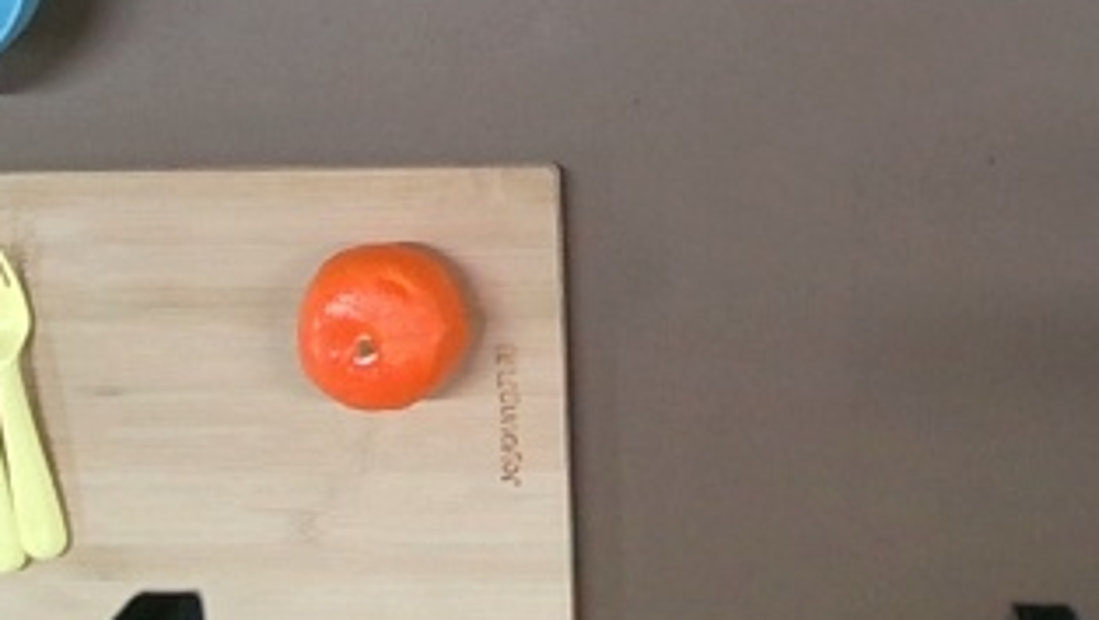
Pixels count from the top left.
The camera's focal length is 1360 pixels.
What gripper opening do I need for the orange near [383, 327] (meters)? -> 0.074 meters.
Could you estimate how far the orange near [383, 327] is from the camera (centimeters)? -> 58.9 centimeters.
